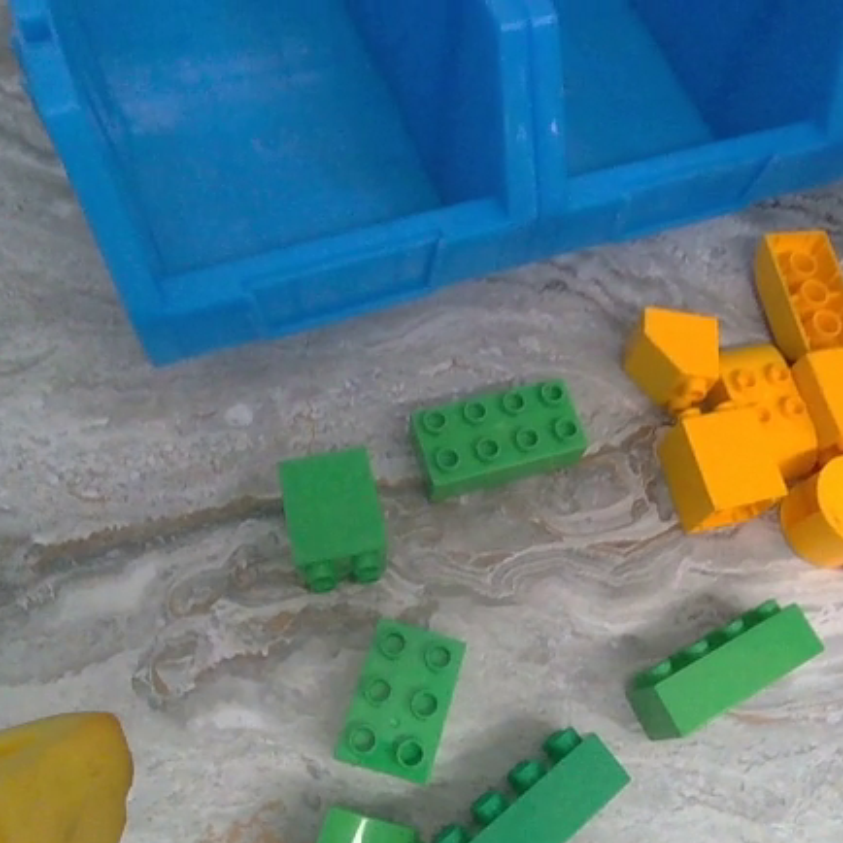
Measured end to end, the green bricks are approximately 6.6 cm.
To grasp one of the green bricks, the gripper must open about 3.5 cm.
